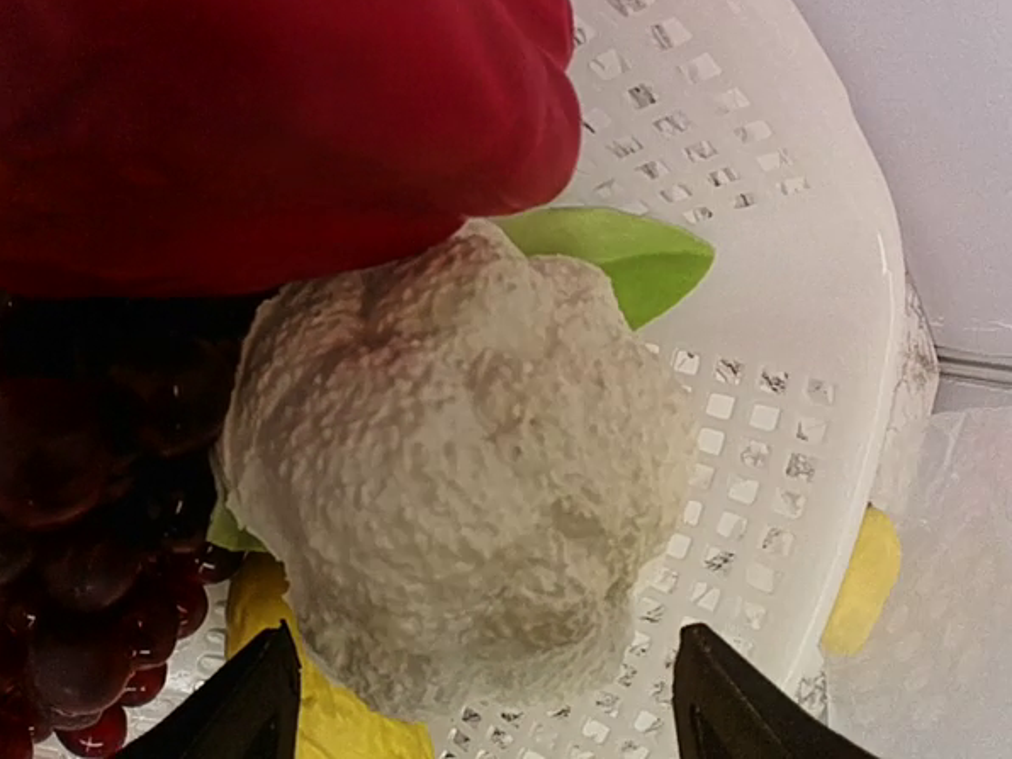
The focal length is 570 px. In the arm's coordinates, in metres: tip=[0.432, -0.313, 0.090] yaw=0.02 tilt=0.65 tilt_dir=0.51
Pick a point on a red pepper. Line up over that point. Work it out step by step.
Red pepper: pixel (230, 99)
Spot straight below the gripper: (484, 660)
Gap right in the picture ≈ -0.039 m
Gap up in the picture ≈ 0.082 m
Picture right, in the arm's axes = (cos(yaw), sin(yaw)) = (cos(0.02), sin(0.02)) = (1.000, 0.020)
Picture up, in the arm's axes = (-sin(yaw), cos(yaw)) = (-0.020, 1.000)
Move = gap right × picture right + gap up × picture up = -0.039 × (1.000, 0.020) + 0.082 × (-0.020, 1.000) = (-0.041, 0.081) m
Target = tip + move = (0.432, -0.313) + (-0.041, 0.081) = (0.391, -0.232) m
Distance to move = √((-0.041)² + 0.081²) = 0.091 m
Lined up before the move (within 0.02 m)? 0.091 ≥ 0.02, so no
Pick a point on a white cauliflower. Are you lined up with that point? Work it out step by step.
White cauliflower: pixel (454, 454)
Spot straight below the gripper: (484, 660)
Gap right in the picture ≈ -0.011 m
Gap up in the picture ≈ 0.044 m
Picture right, in the arm's axes = (cos(yaw), sin(yaw)) = (cos(0.02), sin(0.02)) = (1.000, 0.020)
Picture up, in the arm's axes = (-sin(yaw), cos(yaw)) = (-0.020, 1.000)
Move = gap right × picture right + gap up × picture up = -0.011 × (1.000, 0.020) + 0.044 × (-0.020, 1.000) = (-0.012, 0.044) m
Target = tip + move = (0.432, -0.313) + (-0.012, 0.044) = (0.420, -0.269) m
Distance to move = √((-0.012)² + 0.044²) = 0.046 m
Lined up (within 0.02 m)? 0.046 ≥ 0.02, so no
